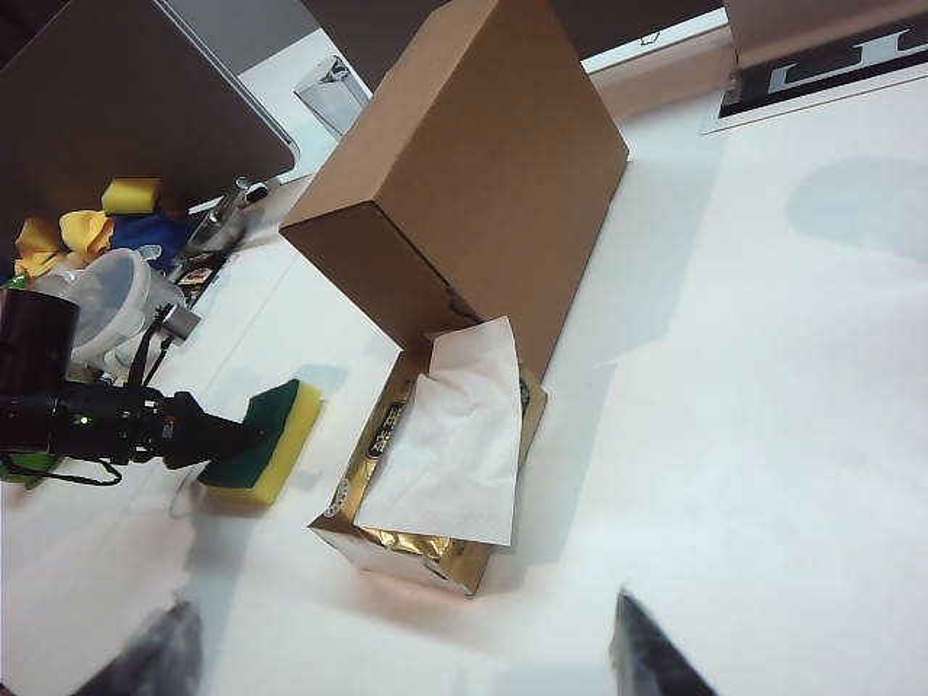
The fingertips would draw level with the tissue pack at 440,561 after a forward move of one hundred sixty-seven millimetres.
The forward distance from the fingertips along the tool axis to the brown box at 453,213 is two hundred ninety-nine millimetres.
